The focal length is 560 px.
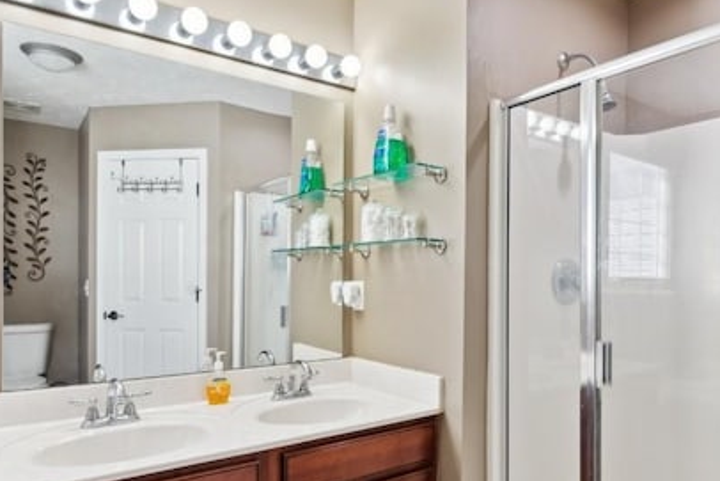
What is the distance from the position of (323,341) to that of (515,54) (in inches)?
54.2

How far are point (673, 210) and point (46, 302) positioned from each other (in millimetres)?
2033

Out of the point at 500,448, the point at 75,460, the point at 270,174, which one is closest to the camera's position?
the point at 75,460

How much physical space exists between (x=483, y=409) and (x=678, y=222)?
2.97 ft

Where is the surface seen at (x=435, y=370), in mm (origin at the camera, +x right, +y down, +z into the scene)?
(278, 474, 2017)

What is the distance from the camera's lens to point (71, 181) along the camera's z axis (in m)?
1.92

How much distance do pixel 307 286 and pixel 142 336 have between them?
686 millimetres

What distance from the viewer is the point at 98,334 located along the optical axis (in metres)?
1.93

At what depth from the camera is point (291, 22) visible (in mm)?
2385

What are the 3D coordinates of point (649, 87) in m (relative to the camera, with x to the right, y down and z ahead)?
(0.91, -0.48, 1.76)

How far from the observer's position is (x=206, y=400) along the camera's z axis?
203 centimetres

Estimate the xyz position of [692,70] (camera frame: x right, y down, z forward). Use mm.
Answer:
(1010, -514, 1689)

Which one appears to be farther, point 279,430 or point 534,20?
point 534,20

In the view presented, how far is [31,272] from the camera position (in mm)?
1816

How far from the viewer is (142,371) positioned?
1964 mm

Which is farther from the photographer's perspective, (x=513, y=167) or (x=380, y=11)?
(x=380, y=11)

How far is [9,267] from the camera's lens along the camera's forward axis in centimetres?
177

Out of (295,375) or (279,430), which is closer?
(279,430)

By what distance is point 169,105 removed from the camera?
2.10 m

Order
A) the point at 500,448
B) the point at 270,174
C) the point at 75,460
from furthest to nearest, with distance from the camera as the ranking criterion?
the point at 270,174, the point at 500,448, the point at 75,460

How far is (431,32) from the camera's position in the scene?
2135 millimetres

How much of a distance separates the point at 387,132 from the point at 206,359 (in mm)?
1091

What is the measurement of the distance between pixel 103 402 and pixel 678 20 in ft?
9.01
